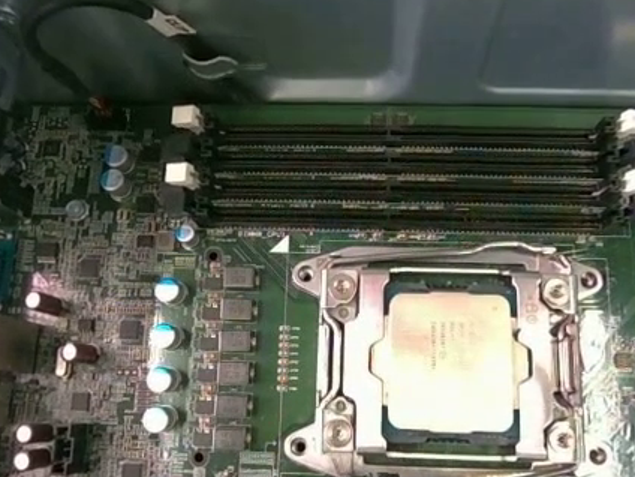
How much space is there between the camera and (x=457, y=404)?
178 millimetres

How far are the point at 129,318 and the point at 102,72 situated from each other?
0.270 feet

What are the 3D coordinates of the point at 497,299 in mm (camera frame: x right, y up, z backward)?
(57, -19, -186)

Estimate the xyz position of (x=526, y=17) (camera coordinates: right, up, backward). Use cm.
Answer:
(5.9, 6.2, -16.8)

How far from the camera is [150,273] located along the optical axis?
204 millimetres

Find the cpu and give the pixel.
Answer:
(447, 357)

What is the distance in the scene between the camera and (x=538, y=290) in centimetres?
18.8

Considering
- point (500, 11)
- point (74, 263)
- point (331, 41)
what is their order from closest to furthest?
point (500, 11), point (331, 41), point (74, 263)

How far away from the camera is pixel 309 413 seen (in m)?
0.19

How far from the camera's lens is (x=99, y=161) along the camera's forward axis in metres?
0.22

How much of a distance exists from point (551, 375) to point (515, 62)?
99mm

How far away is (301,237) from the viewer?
20.4 cm

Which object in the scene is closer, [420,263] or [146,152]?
[420,263]

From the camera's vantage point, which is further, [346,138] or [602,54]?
[346,138]

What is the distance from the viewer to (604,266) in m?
0.20

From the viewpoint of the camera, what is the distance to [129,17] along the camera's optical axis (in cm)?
17.5

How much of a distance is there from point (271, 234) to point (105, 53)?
77 mm
